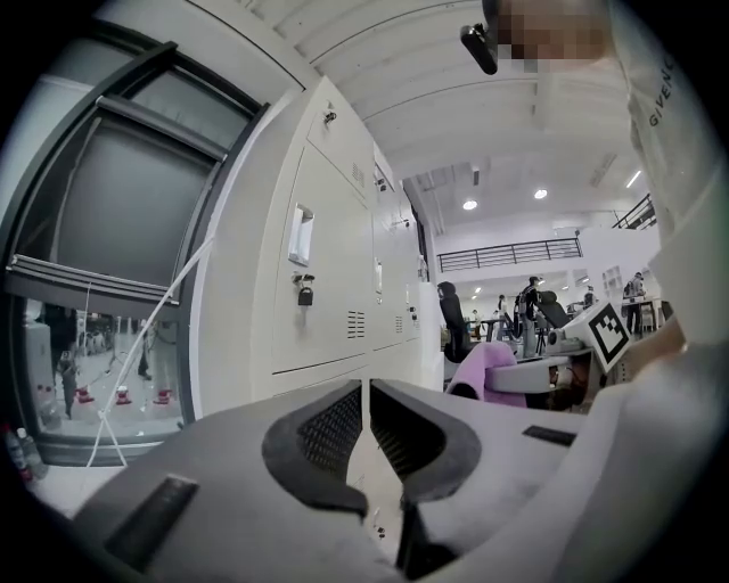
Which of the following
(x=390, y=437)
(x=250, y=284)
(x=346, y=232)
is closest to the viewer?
(x=390, y=437)

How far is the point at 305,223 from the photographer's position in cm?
29.4

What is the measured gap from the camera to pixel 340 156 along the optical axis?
40.8cm

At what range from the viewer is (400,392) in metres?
0.083

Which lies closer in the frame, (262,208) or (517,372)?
(517,372)

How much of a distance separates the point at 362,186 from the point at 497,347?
0.563 m

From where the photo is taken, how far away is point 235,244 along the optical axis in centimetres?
23.1

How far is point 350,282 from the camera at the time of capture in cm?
40.2

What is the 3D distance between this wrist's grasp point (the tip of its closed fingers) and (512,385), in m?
0.170

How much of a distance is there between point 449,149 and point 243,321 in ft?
7.329

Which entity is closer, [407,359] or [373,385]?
[373,385]

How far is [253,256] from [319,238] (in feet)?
0.457

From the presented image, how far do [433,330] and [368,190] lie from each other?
93.3 centimetres

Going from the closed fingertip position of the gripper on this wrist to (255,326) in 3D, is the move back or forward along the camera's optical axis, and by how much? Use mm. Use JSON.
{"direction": "forward", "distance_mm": 91}

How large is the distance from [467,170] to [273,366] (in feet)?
18.630

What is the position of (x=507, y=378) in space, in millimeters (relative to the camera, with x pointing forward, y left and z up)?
(151, -161, -100)

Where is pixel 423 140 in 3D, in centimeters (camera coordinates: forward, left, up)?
(151.4, -63.8, 170.7)

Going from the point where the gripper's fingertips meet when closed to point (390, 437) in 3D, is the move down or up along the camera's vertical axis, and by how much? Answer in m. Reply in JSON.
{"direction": "down", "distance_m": 0.028}

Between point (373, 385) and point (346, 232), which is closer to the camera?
point (373, 385)

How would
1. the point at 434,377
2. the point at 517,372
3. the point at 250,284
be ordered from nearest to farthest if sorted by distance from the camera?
the point at 517,372 → the point at 250,284 → the point at 434,377

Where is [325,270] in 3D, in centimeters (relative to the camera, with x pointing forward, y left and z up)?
(33.2, 8.2, 4.2)

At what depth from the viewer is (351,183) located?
1.483 feet

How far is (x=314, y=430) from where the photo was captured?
0.202 ft

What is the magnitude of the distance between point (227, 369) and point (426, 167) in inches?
87.48

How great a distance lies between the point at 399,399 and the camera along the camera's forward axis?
3.03 inches

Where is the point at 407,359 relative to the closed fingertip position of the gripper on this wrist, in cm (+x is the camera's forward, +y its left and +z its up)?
(60.6, -17.1, -24.5)

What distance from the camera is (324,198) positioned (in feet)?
1.126
